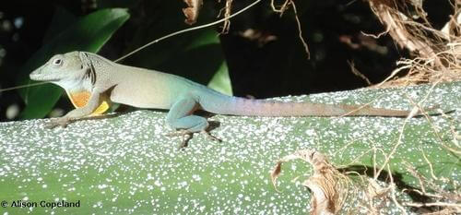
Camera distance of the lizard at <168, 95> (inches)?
Somewhere near 16.9 inches.
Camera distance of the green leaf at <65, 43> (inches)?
Somewhere near 19.4 inches.
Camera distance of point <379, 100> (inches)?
Somewhere near 15.3 inches.
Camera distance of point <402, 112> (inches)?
Somewhere near 14.8 inches.
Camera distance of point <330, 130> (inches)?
Somewhere near 14.4 inches.
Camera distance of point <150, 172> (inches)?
Somewhere near 13.4 inches.
